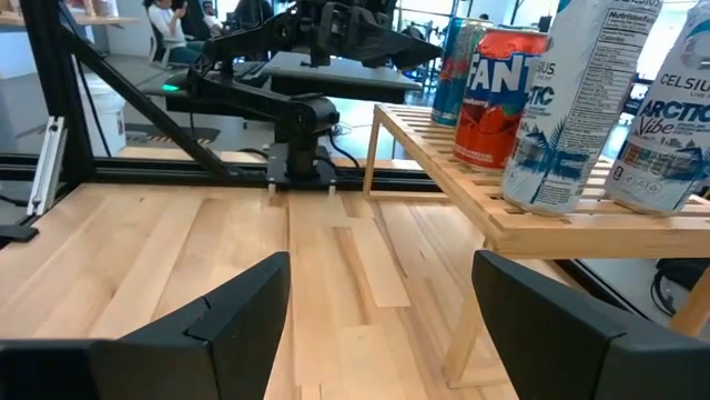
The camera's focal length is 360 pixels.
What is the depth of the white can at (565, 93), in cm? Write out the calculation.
Physical size ≈ 5.9 cm
Edges: (533, 81), (619, 114)
Size in pixels = √((619 - 533)² + (114 - 81)²) = 92 px
Depth = focal length × physical size / size in pixels = 360 × 5.9 / 92 = 23.1 cm
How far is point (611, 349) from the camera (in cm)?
5.6
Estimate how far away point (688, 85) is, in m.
0.255
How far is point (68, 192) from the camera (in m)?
0.547
